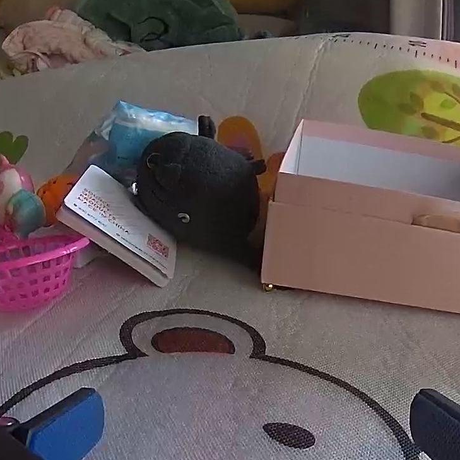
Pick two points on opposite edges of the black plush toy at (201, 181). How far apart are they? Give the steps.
Real size: about 8.3 cm
Opposite edges: (139, 164), (258, 197)
Size in the image = sqrt((258 - 139)^2 + (197 - 164)^2) = 123 px
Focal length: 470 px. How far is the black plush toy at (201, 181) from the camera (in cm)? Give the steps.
Distance from the camera = focal length * real size / size in the image = 470 * 8.3 / 123 = 31.7 cm
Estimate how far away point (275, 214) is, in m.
0.261
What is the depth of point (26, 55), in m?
0.817
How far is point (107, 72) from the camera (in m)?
0.525
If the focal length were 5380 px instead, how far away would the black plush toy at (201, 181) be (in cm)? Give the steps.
Distance from the camera = focal length * real size / size in the image = 5380 * 8.3 / 123 = 363.0 cm
